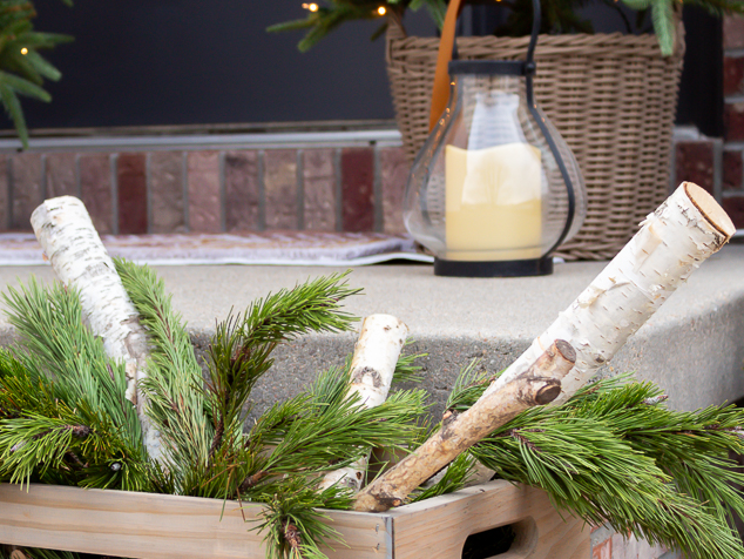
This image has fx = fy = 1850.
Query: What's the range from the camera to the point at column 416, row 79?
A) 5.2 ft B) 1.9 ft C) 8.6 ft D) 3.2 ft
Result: C
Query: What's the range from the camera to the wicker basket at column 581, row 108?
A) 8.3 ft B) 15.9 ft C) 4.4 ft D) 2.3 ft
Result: A
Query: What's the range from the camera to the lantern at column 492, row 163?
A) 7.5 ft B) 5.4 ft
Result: A
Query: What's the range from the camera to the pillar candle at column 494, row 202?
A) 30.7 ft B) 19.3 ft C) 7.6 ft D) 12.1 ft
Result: C
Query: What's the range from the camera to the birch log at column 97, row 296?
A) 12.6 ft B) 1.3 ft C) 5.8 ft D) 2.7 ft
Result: C
